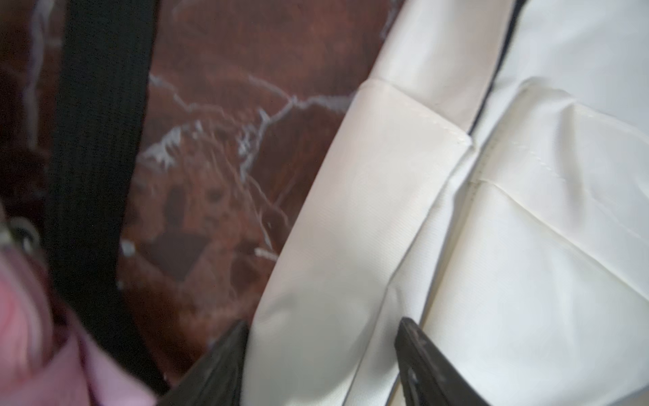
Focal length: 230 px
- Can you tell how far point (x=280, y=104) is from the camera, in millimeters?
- about 107 mm
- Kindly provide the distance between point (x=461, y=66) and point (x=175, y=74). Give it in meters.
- about 0.122 m
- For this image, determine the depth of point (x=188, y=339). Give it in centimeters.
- about 11.0 cm
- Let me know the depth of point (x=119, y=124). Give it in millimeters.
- about 98 mm
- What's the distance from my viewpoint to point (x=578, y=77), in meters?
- about 0.106 m
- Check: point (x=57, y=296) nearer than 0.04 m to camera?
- nope
